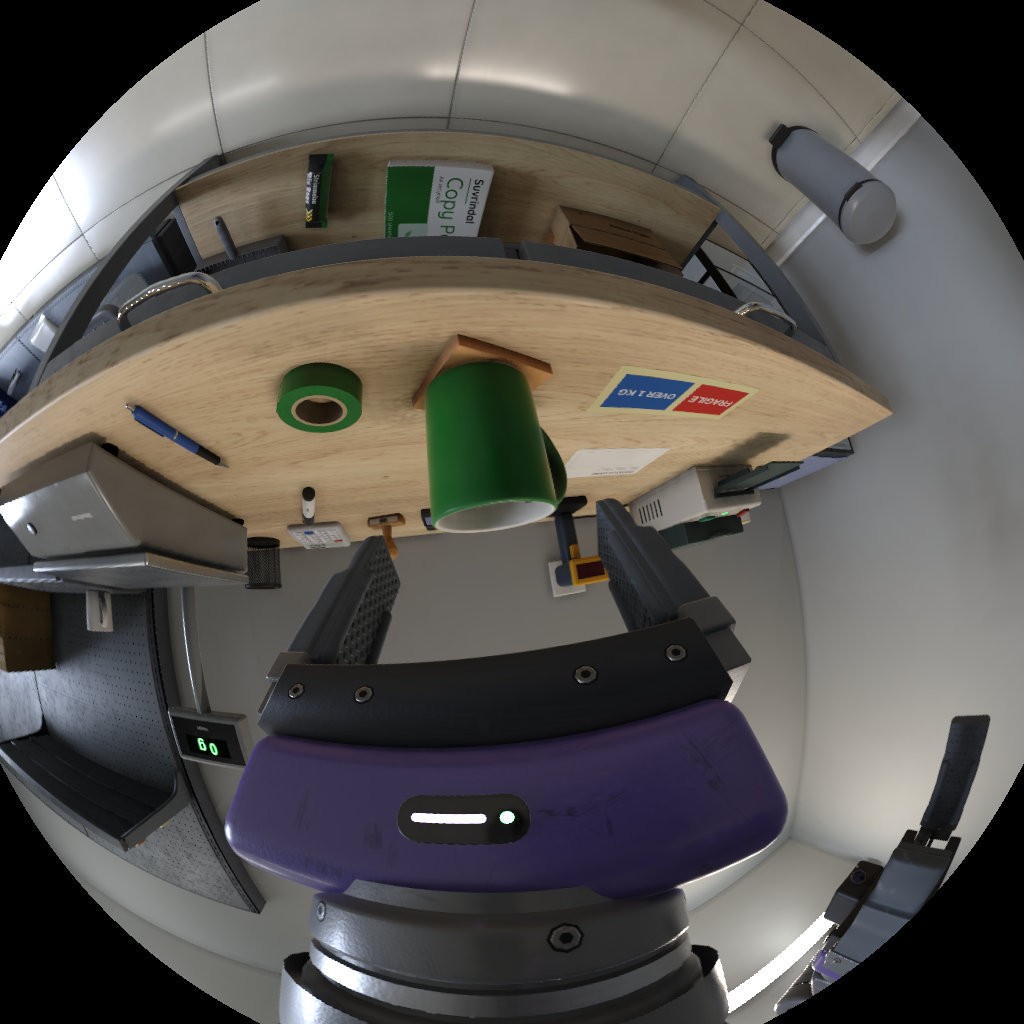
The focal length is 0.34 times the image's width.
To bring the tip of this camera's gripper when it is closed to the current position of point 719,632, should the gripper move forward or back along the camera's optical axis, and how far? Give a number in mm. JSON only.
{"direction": "back", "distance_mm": 84}

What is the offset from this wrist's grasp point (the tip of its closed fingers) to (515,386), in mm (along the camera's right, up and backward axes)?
(11, 93, -52)

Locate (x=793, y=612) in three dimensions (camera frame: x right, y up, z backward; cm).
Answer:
(106.9, -38.2, -95.9)

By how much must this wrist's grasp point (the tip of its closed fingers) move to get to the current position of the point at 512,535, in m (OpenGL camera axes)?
(0.010, -0.040, -0.653)

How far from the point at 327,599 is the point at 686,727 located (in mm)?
111

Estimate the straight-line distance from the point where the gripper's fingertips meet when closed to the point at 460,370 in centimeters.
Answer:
11.5

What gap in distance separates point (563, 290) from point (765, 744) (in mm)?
1462

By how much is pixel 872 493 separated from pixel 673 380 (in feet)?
3.655

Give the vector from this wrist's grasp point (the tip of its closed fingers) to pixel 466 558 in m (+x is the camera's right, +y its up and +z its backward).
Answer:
(-0.094, -0.090, -0.616)

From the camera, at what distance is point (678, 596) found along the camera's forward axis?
3.22 inches

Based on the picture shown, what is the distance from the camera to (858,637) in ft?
2.321

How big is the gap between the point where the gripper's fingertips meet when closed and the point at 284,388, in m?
0.168

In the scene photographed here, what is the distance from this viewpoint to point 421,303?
158 millimetres

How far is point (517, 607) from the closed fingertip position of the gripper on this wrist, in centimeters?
64.5

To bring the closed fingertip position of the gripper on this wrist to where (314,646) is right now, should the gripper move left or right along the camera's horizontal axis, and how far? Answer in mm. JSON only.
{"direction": "left", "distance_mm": 49}

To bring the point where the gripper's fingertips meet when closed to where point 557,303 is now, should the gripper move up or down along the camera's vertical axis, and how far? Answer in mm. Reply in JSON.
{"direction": "up", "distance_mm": 136}

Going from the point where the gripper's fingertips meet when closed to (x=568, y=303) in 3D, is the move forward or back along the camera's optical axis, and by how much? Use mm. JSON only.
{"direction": "forward", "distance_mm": 22}

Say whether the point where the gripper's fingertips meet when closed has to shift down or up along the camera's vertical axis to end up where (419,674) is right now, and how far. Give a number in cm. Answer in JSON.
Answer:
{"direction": "down", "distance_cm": 1.7}

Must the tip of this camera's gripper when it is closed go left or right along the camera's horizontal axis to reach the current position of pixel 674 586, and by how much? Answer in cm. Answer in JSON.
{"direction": "right", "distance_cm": 5.4}

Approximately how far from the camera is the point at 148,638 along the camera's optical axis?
0.458 meters
